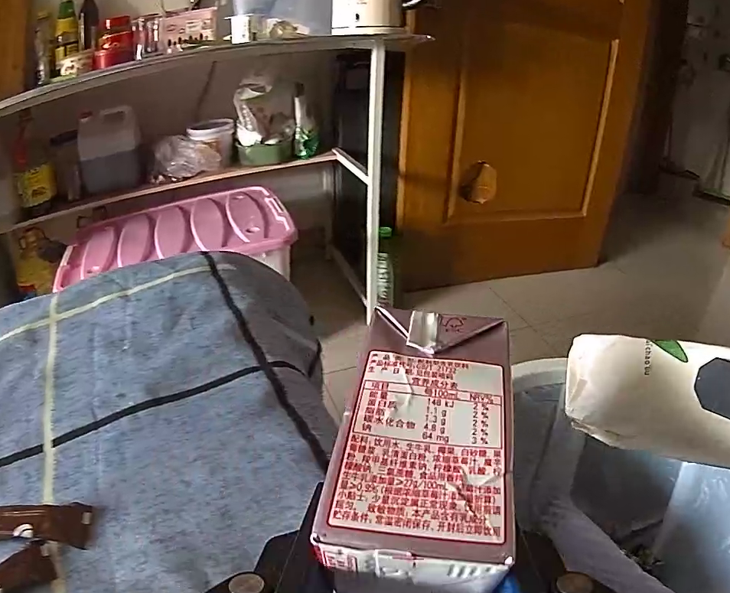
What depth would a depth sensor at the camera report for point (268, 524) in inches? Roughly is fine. Maybe 8 in.
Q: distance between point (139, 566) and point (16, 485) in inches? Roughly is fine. Best guess: 4 in.
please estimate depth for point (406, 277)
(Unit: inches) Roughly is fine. 52 in or so.
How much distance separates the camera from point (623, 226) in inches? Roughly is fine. 77 in or so.
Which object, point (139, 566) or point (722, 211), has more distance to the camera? Point (722, 211) is the farther one.
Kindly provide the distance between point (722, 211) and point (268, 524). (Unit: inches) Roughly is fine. roughly 135 in
